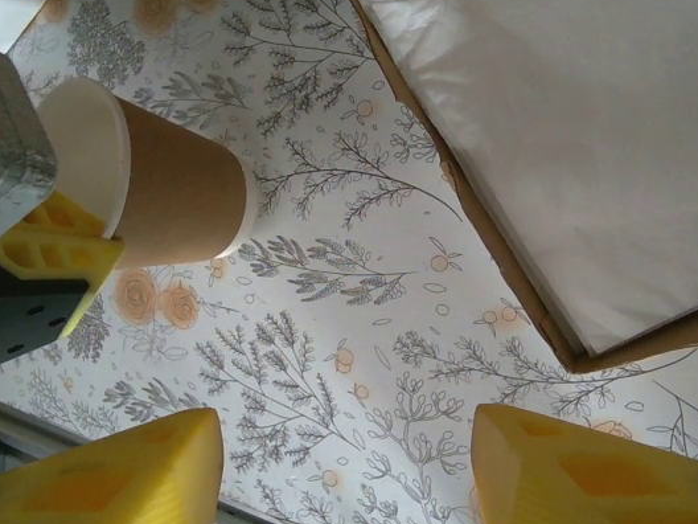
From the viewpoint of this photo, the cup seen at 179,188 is 22.6 centimeters away.
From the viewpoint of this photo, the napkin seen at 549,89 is 20.1 centimeters away.
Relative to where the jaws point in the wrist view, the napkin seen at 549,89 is 3.8 centimeters up.
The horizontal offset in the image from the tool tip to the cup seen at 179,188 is 7.1 centimeters left.
